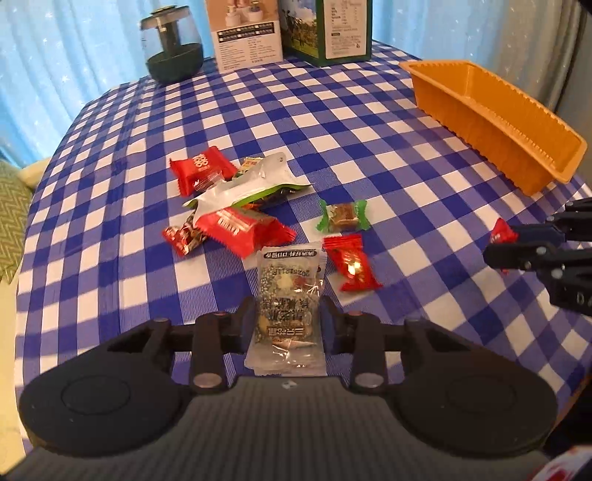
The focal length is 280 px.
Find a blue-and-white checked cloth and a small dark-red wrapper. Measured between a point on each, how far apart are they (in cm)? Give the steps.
Blue-and-white checked cloth: pixel (101, 271), depth ≈ 21.2 cm
Small dark-red wrapper: pixel (344, 249), depth ≈ 19.8 cm
Offset across the image ≈ 21.4 cm
Depth offset = 21.2 − 19.8 = 1.4 cm
Total distance = √(offset across the image² + depth offset²) = √(21.4² + 1.4²) = 21.4 cm
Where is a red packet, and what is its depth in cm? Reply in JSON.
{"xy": [189, 171], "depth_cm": 24.4}
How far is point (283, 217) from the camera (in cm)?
23.7
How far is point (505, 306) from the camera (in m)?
0.168
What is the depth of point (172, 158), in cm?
30.0
